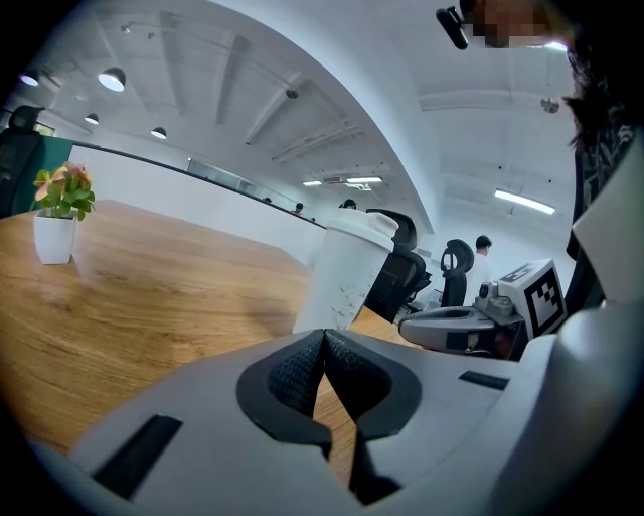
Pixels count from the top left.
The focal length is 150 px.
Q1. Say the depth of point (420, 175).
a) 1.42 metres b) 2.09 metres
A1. b

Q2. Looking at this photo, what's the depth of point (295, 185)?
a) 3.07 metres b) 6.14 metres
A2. b

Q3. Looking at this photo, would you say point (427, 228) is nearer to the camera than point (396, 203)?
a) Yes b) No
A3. a

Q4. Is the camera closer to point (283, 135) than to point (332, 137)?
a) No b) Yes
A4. a

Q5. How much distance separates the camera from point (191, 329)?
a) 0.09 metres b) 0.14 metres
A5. b

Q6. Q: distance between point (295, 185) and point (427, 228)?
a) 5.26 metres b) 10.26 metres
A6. a

